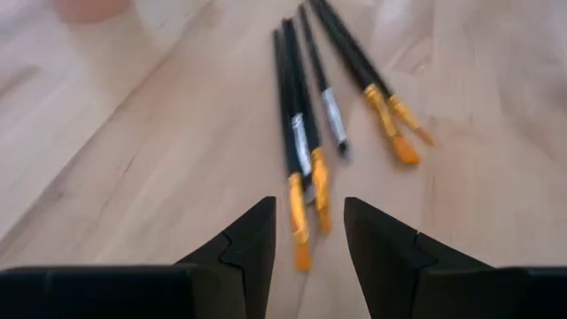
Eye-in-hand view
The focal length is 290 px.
Would pulling the thin dark-handled paintbrush at column 404, row 151 toward the gold ferrule at column 299, row 229 mean dragging it to the left in the image?
=> yes
Suppose the photo is turned upside down. Does the thin dark-handled paintbrush at column 404, row 151 end up nearer the top than the gold ferrule at column 299, row 229?
=> no
Excluding the object nearer the left edge of the view, which one remains, the gold ferrule at column 299, row 229 or the thin dark-handled paintbrush at column 404, row 151?
=> the thin dark-handled paintbrush
